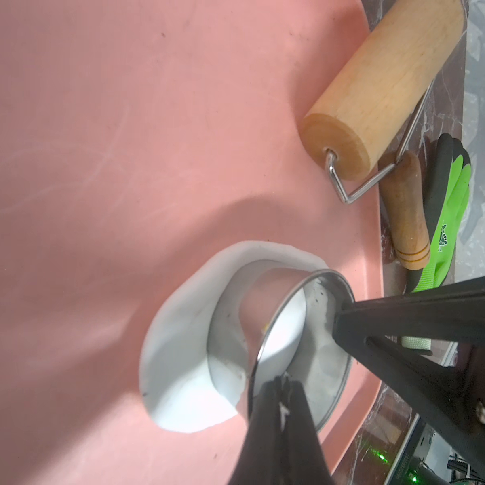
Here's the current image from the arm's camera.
[request] Robot, how far forward along the gripper's pointing direction is the wooden roller near (356, 117) from your fingertips? In cm, please. Roughly is fine. Answer in a sentence.
[reply] Depth-wise, along the approach, the wooden roller near (356, 117) lies in front of the fingers by 6cm.
[request] In which direction and by how much should the end effector translate sideways to align with the pink tray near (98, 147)? In cm, please. Roughly is fine. Answer in a sentence.
[reply] The left/right gap between the gripper fingers and the pink tray measures 5cm to the left.
[request] If I want the fingers aimed exactly at the wooden roller near (356, 117), how do I shift them without going forward? In cm, please. Roughly is fine. Answer in a sentence.
[reply] To point right at the wooden roller near (356, 117), I need to shift 3cm to the right and 8cm up.
[request] If we only count the gripper's forward direction, how far is the pink tray from the fingertips? In cm, please. Roughly is fine. Answer in a sentence.
[reply] The gripper's remaining advance to be level with the pink tray is 2cm.
